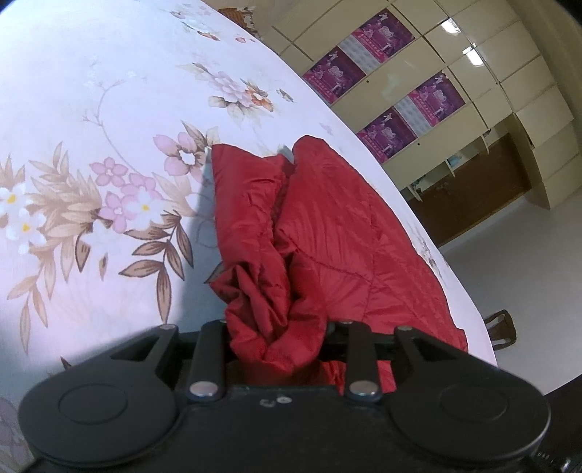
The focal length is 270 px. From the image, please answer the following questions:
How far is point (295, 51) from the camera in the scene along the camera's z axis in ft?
6.725

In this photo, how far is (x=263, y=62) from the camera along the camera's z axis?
45.8cm

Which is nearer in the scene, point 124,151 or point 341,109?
point 124,151

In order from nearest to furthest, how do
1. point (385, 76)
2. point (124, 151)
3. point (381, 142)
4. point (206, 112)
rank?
point (124, 151) → point (206, 112) → point (385, 76) → point (381, 142)

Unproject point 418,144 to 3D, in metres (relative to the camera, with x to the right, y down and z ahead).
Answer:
(1.292, -0.974, 2.260)

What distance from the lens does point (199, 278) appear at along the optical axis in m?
0.137

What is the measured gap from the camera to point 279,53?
2.087 metres

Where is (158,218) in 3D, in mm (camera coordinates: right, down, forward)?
(-66, -14, 131)

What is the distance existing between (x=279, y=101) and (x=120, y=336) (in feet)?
1.329

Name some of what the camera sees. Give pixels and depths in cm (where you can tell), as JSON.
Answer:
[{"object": "red jacket", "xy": [320, 233]}, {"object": "table", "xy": [91, 109], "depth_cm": 12.1}]

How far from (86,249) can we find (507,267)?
3.293 metres

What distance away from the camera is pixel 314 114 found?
0.506 meters

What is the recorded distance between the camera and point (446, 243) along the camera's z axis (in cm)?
321.2

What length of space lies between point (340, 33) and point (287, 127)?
7.650 feet

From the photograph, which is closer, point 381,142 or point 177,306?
point 177,306

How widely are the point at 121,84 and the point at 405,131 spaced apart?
2.620 metres

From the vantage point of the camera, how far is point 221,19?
477 millimetres

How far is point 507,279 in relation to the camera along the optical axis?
2.123 metres
